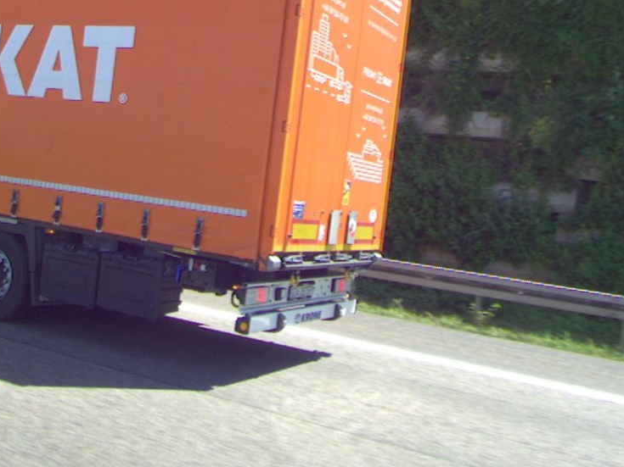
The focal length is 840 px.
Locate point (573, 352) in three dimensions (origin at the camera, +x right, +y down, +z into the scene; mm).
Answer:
(3410, 1508, 11729)

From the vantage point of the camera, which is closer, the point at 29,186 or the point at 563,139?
the point at 29,186

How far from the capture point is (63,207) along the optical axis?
7.47 metres

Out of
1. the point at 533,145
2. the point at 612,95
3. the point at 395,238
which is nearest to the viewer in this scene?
the point at 395,238

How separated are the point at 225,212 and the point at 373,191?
123 centimetres

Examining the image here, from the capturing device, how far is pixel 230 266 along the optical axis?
7.15 metres

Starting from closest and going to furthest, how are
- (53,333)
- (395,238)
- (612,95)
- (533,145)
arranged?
1. (395,238)
2. (53,333)
3. (612,95)
4. (533,145)

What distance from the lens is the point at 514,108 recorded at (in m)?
16.0

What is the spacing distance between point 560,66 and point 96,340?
36.1 feet

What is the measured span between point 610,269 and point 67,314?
32.7 feet

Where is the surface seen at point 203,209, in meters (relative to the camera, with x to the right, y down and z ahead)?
(-0.90, -0.19, 6.79)

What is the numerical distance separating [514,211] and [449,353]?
6.07 meters

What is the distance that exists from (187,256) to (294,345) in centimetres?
223

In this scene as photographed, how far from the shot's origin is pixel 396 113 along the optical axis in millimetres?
6412

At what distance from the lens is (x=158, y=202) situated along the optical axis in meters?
7.00

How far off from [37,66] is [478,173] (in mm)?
9907

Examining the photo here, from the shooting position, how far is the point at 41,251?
8.10m

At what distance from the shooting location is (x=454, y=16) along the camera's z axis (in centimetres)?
755

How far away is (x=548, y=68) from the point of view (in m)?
15.9

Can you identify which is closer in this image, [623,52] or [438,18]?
[438,18]

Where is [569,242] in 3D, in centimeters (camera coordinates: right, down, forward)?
(440, 14, 1526)

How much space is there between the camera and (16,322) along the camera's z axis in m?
7.97

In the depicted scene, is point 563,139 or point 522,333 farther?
point 563,139
